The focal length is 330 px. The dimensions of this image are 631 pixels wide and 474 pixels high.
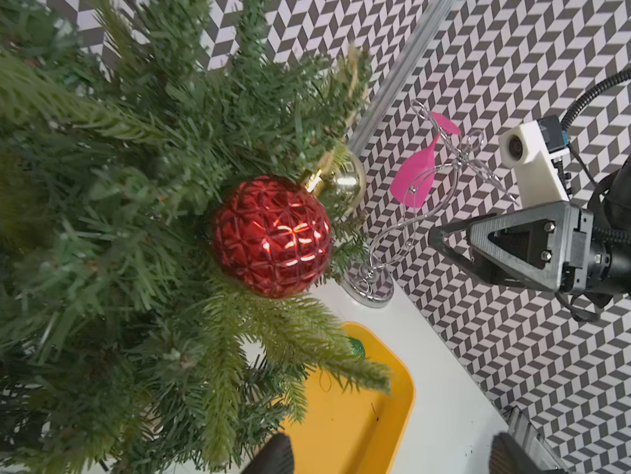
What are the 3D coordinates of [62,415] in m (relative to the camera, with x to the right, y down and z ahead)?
(-0.102, 0.069, 0.151)

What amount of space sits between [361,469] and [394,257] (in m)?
0.50

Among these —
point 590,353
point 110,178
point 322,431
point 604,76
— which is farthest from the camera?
point 590,353

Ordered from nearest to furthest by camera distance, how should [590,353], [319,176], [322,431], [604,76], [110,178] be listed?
1. [110,178]
2. [319,176]
3. [322,431]
4. [604,76]
5. [590,353]

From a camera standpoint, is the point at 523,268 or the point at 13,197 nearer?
the point at 13,197

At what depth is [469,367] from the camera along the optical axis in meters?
0.75

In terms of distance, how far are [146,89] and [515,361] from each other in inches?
31.43

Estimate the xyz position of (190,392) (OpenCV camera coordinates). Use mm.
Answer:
(-67, 81, 193)

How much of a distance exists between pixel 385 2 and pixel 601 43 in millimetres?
386

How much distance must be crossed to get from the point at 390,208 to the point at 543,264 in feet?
2.03

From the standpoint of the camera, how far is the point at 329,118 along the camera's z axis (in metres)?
0.15

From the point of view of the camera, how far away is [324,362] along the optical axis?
14.0 centimetres

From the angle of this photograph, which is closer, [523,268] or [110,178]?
[110,178]

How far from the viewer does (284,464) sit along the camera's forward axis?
85 millimetres

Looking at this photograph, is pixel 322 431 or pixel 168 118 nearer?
pixel 168 118

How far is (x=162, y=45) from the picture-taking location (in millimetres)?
147

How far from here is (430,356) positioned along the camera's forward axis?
0.67 m

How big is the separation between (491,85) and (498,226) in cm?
54.8

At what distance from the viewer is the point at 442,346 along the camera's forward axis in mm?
714

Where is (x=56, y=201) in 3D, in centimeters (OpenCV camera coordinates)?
(-11.3, -1.4, 17.1)

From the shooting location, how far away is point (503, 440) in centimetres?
7.8

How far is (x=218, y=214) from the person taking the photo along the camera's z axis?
0.502ft

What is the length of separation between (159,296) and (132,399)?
0.274ft
